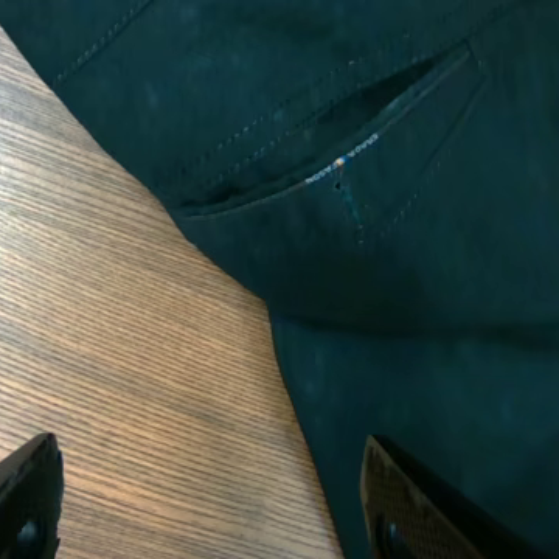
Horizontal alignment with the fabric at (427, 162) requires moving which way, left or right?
right
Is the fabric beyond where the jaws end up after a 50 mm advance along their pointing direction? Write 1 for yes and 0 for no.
1
